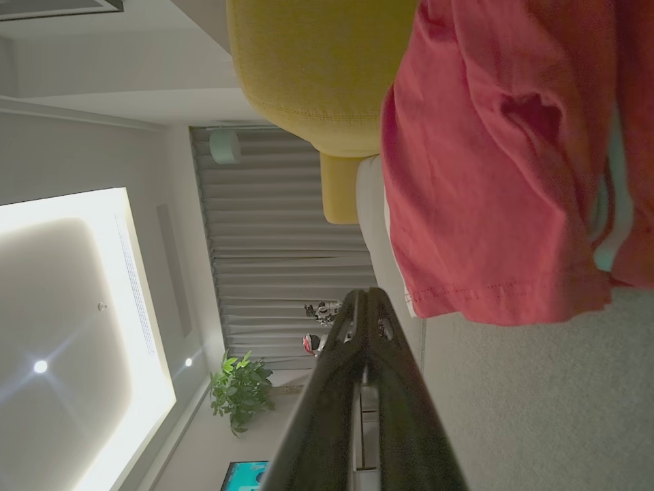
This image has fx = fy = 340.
range to point (611, 461) (cm)	13.0
point (213, 149) distance from lens (cm)	333.8
lens-to-point (611, 466) distance (cm)	13.0
point (198, 457) z-depth (cm)	320.2
